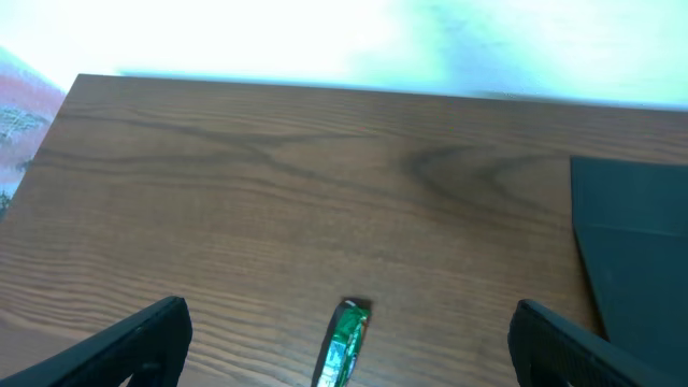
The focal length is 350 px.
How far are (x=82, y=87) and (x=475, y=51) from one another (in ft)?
1.855

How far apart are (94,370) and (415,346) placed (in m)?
0.316

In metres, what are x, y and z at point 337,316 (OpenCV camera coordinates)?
(-0.009, 0.118, 0.336)

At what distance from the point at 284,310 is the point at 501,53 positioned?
1.195 ft

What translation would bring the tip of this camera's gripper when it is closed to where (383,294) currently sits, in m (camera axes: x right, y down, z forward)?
(0.038, 0.068, 0.260)

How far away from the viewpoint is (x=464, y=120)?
41.2 cm

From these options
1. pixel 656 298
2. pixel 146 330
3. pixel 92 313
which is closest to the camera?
pixel 146 330

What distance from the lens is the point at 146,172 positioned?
452 millimetres

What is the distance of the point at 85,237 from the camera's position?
430 millimetres

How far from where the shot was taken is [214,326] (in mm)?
368

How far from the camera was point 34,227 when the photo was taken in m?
0.446

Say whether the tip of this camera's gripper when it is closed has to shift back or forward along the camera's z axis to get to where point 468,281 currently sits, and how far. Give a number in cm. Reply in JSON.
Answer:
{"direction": "forward", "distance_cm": 25.3}

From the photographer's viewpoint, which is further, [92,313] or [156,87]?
[156,87]

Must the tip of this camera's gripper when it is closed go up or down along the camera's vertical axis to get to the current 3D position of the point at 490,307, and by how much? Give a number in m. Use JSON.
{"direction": "down", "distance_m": 0.077}

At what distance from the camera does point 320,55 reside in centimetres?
43.9

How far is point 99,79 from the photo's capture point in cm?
52.9

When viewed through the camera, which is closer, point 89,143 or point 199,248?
point 199,248

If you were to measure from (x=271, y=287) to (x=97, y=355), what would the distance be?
1.055 feet

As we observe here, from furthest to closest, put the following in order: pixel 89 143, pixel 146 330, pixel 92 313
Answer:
1. pixel 89 143
2. pixel 92 313
3. pixel 146 330

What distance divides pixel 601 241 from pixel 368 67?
31.9 centimetres

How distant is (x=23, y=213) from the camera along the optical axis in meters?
0.457

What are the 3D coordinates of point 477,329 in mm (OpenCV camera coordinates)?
(125, 129, 332)

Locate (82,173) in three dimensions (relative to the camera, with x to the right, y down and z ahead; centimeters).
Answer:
(-35.7, -2.8, 46.6)

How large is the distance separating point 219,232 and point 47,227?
0.784 ft

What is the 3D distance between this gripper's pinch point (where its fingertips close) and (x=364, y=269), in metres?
0.277

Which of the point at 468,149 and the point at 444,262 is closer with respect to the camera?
the point at 444,262

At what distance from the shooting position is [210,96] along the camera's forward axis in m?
0.482
